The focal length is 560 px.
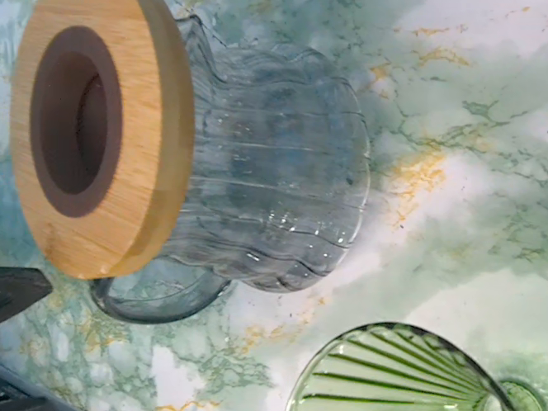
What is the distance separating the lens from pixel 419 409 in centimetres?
19.3

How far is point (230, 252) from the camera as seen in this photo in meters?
0.232

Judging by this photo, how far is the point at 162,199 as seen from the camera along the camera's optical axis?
0.188 metres

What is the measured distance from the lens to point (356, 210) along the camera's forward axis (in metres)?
0.255

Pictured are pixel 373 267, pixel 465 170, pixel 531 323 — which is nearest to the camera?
pixel 531 323

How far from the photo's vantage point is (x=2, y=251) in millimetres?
556

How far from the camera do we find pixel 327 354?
0.559ft

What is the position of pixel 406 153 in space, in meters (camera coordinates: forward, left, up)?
(0.242, -0.060, 0.022)

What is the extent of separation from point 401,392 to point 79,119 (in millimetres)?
152

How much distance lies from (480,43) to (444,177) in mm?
53

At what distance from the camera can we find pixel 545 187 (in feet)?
0.633

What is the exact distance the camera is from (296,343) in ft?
0.958

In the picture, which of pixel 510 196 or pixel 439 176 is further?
pixel 439 176

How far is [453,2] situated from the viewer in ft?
0.741

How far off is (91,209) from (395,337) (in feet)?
0.372

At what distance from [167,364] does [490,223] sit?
9.51 inches

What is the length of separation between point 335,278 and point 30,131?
5.29 inches

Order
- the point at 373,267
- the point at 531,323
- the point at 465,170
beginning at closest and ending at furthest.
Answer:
the point at 531,323, the point at 465,170, the point at 373,267

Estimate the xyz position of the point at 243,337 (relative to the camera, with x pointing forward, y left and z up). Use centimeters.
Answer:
(32.3, 1.4, -7.1)

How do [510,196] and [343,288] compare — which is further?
[343,288]

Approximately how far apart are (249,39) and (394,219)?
13.5 cm

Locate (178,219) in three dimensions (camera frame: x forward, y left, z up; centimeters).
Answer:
(20.8, 3.0, -0.5)
